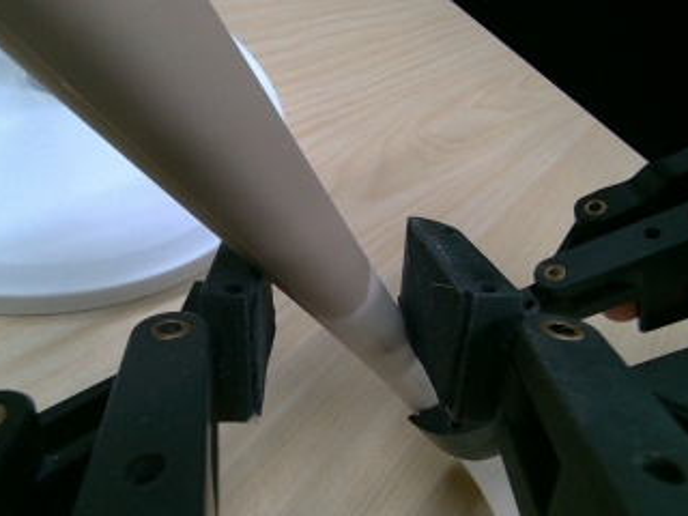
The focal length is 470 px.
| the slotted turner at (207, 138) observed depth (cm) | 6 |
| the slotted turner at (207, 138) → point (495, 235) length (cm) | 24 |
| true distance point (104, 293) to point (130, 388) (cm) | 10 |
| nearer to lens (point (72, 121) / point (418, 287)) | point (418, 287) |
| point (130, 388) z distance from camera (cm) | 6 |
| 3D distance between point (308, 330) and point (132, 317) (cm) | 7 |
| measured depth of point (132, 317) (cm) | 16 |
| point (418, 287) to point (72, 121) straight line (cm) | 16 |
